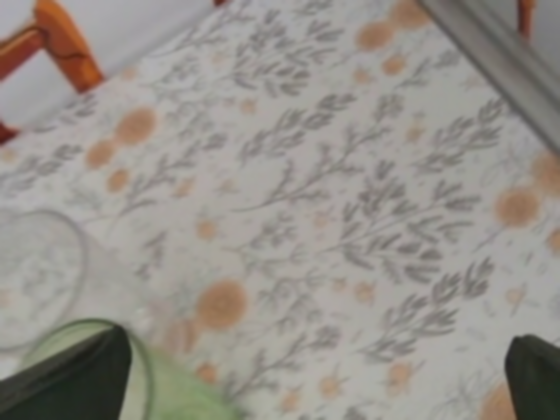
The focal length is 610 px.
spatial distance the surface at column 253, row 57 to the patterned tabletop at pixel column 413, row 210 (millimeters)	217
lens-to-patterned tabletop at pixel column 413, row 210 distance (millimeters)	432
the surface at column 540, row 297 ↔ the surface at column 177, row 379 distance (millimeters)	230
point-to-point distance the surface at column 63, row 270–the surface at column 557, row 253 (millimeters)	302
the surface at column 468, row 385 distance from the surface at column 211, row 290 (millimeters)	199
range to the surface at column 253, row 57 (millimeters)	554
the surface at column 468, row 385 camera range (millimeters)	362
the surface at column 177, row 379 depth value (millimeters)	314
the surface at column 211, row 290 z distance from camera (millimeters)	457
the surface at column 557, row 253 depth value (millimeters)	382
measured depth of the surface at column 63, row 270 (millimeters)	332
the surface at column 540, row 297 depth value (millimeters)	372
